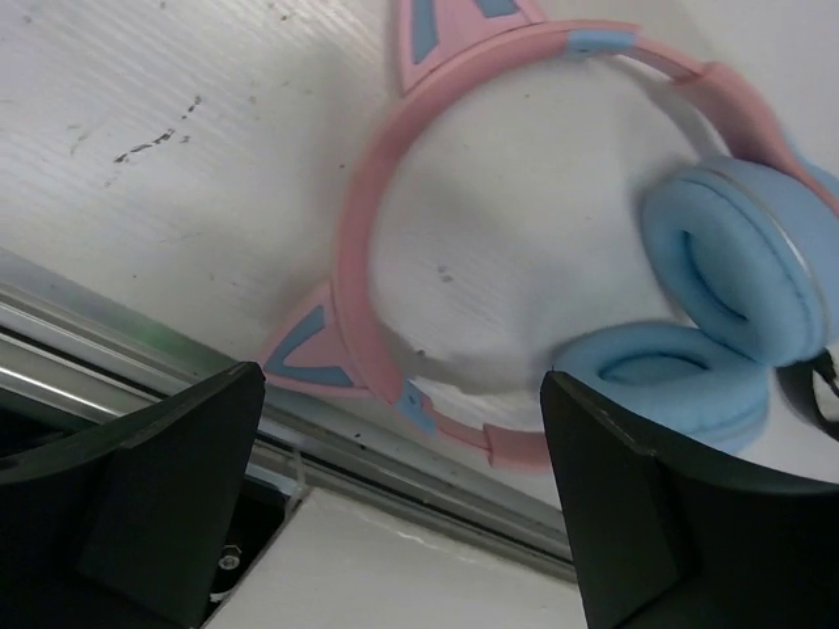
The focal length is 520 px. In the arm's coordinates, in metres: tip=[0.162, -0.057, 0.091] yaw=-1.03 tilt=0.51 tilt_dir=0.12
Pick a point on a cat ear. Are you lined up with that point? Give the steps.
Cat ear: pixel (438, 29)
Going straight down, the gripper lands at: (371, 300)
Gap right in the picture ~ 0.025 m
Gap up in the picture ~ 0.094 m
Picture right, in the arm's axes = (cos(yaw), sin(yaw)) = (cos(-1.03), sin(-1.03)) = (0.515, -0.857)
Picture up, in the arm's axes = (-sin(yaw), cos(yaw)) = (0.857, 0.515)
Move = gap right * picture right + gap up * picture up = 0.025 * (0.515, -0.857) + 0.094 * (0.857, 0.515) = (0.093, 0.027) m
Target = tip + move = (0.162, -0.057) + (0.093, 0.027) = (0.255, -0.030) m
Distance to move = sqrt(0.093**2 + 0.027**2) = 0.097 m
Lined up (within 0.02 m)? 0.097 >= 0.02, so no
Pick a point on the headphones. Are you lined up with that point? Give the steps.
Headphones: pixel (741, 229)
Going straight down, the gripper lands at: (371, 300)
Gap right in the picture ~ 0.127 m
Gap up in the picture ~ 0.032 m
Picture right, in the arm's axes = (cos(yaw), sin(yaw)) = (cos(-1.03), sin(-1.03)) = (0.515, -0.857)
Picture up, in the arm's axes = (-sin(yaw), cos(yaw)) = (0.857, 0.515)
Move = gap right * picture right + gap up * picture up = 0.127 * (0.515, -0.857) + 0.032 * (0.857, 0.515) = (0.093, -0.092) m
Target = tip + move = (0.162, -0.057) + (0.093, -0.092) = (0.255, -0.149) m
Distance to move = sqrt(0.093**2 + (-0.092)**2) = 0.131 m
Lined up (within 0.02 m)? 0.131 >= 0.02, so no
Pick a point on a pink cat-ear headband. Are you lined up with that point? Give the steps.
Pink cat-ear headband: pixel (331, 350)
Going straight down, the gripper lands at: (371, 300)
Gap right in the picture ~ -0.017 m
Gap up in the picture ~ -0.018 m
Picture right, in the arm's axes = (cos(yaw), sin(yaw)) = (cos(-1.03), sin(-1.03)) = (0.515, -0.857)
Picture up, in the arm's axes = (-sin(yaw), cos(yaw)) = (0.857, 0.515)
Move = gap right * picture right + gap up * picture up = -0.017 * (0.515, -0.857) + (-0.018) * (0.857, 0.515) = (-0.024, 0.005) m
Target = tip + move = (0.162, -0.057) + (-0.024, 0.005) = (0.138, -0.052) m
Distance to move = sqrt((-0.024)**2 + 0.005**2) = 0.025 m
Lined up (within 0.02 m)? 0.025 >= 0.02, so no
